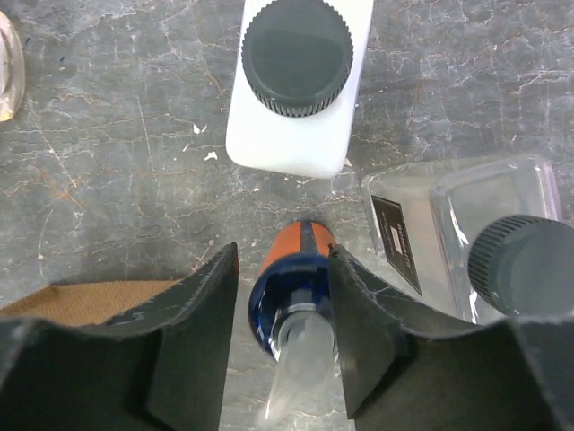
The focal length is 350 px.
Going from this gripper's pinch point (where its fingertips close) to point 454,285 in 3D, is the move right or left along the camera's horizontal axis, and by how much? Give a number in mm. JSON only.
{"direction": "right", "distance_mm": 67}

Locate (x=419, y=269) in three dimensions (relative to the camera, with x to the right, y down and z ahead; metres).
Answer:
(0.065, 0.026, 0.172)

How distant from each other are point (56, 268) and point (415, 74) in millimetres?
345

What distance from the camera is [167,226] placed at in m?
0.298

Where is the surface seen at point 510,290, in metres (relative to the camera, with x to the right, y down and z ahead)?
(0.073, 0.024, 0.113)

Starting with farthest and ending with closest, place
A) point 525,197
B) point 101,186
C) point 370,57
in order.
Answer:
1. point 101,186
2. point 370,57
3. point 525,197

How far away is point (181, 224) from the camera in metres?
0.297

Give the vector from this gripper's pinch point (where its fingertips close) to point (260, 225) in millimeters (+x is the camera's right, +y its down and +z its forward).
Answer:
(-20, -9, 145)

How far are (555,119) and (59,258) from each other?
0.429 meters

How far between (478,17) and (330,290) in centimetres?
25.8

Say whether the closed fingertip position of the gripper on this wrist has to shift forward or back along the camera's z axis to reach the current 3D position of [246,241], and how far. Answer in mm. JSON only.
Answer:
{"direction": "forward", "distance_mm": 147}

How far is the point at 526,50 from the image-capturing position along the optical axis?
0.884 feet

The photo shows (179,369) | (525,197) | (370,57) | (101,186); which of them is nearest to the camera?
(179,369)

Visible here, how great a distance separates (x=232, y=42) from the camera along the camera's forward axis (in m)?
0.278

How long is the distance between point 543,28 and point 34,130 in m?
0.418

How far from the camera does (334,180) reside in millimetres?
287

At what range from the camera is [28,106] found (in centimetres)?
29.1

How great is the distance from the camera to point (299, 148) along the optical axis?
0.126 meters

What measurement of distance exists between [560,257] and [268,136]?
0.104 meters

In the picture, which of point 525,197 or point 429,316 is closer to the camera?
point 429,316

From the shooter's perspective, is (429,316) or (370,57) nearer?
(429,316)

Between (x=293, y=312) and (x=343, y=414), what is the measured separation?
0.219 meters

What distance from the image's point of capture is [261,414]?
0.302m

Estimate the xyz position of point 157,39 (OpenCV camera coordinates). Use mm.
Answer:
(-105, -143, 281)

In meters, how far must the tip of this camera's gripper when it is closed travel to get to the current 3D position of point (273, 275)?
0.021

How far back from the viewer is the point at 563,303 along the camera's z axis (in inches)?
4.44

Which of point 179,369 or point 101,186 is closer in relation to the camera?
point 179,369
